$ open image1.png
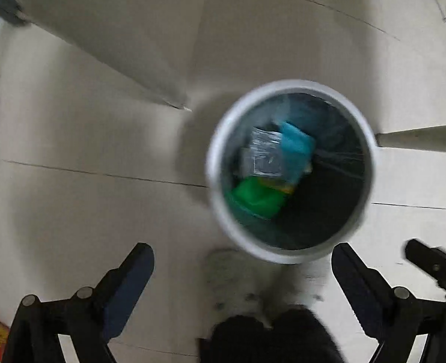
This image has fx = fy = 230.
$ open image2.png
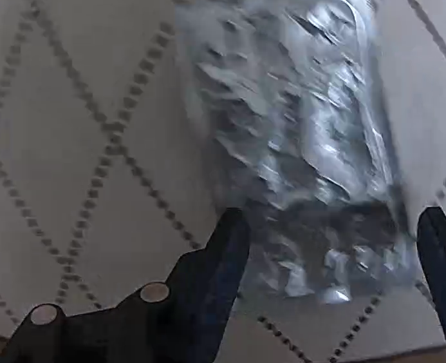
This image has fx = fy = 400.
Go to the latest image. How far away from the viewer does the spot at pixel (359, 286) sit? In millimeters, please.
121

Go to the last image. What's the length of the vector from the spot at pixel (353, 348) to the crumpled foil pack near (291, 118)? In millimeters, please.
87

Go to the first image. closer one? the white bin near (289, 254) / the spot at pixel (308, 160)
white bin near (289, 254)

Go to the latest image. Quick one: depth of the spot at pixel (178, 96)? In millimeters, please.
129

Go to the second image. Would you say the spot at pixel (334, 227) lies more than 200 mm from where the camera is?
no

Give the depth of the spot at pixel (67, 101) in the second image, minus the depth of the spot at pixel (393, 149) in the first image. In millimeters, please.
-405

